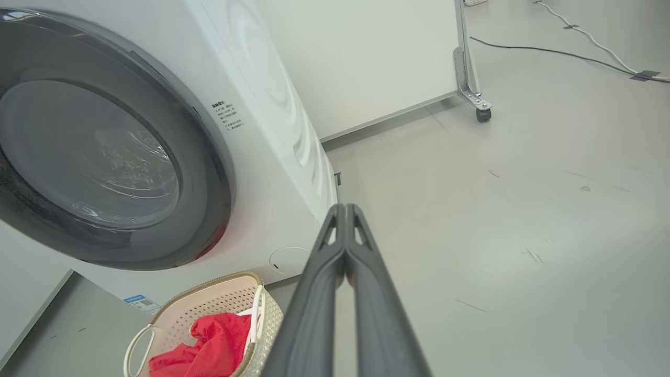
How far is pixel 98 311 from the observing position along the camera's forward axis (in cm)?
92.1

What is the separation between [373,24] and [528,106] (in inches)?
22.75

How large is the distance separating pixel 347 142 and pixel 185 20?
0.893 meters

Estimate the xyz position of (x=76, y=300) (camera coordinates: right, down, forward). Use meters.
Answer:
(-1.093, 0.391, 1.038)

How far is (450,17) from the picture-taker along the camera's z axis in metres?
0.802

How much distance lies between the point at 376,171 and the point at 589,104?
660 mm

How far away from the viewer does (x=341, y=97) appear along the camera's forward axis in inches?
37.75

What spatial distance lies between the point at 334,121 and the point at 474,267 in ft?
2.438

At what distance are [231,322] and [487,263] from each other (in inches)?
21.71

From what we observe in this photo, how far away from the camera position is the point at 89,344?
2.625 feet

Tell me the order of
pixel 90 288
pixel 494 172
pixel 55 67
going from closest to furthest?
pixel 55 67 → pixel 494 172 → pixel 90 288

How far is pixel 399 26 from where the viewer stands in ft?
2.686

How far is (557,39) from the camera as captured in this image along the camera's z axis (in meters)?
1.098

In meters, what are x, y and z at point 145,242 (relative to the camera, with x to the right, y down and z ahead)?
(-0.368, 0.065, 0.493)

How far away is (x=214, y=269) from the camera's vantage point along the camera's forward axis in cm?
60.1

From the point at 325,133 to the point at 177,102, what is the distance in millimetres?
744

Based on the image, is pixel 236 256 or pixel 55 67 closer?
pixel 55 67

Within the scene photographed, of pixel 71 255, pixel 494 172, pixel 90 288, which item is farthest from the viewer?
pixel 90 288

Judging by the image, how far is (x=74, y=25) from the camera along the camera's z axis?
27.3 centimetres

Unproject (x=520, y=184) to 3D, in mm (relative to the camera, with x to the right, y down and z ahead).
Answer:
(462, -62, 621)

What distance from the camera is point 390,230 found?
68.1cm

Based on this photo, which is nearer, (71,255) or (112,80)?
(112,80)

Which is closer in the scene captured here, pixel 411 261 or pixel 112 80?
pixel 112 80
